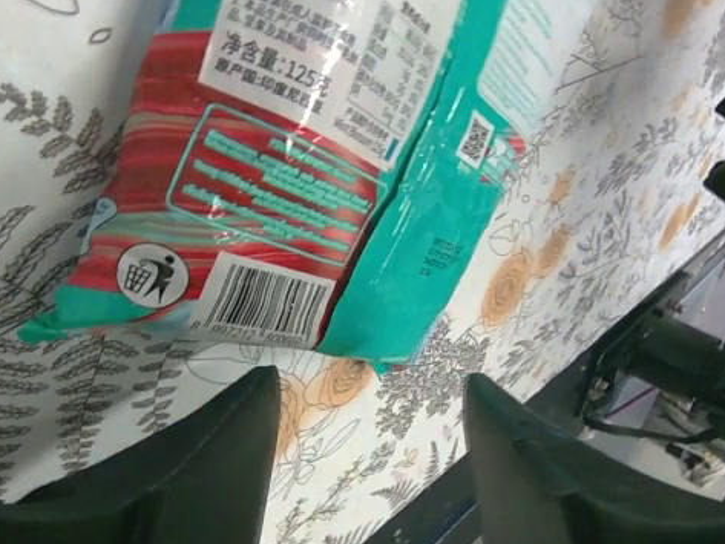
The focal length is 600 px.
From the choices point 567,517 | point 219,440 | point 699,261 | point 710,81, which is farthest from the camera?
point 699,261

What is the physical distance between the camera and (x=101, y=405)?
0.14 meters

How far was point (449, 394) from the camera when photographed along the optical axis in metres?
0.29

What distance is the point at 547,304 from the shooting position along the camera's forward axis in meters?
0.33

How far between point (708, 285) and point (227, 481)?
75.6cm

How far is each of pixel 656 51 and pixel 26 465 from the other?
0.32 m

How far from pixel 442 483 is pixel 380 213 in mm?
239

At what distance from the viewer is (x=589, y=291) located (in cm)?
38.1

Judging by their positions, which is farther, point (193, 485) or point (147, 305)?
point (147, 305)

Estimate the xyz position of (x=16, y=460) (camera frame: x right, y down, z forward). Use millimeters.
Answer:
(-76, 41, 129)

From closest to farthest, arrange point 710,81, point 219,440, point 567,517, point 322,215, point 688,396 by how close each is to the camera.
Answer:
point 567,517, point 219,440, point 322,215, point 710,81, point 688,396

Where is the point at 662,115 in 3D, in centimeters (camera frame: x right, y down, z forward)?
(17.4, -9.0, 34.8)

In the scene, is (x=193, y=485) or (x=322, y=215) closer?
(x=193, y=485)

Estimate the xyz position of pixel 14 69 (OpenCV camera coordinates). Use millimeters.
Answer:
(-58, -33, 102)

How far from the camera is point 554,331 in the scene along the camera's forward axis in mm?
363

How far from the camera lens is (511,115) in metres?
0.16

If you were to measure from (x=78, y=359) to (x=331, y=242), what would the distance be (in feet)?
0.20

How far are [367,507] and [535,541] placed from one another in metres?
0.21

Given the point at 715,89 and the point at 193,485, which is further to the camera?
the point at 715,89

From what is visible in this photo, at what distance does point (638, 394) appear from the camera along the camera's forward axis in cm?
54.4

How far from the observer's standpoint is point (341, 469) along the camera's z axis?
237 mm

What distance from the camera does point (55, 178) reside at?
114 millimetres

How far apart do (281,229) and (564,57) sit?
0.358ft
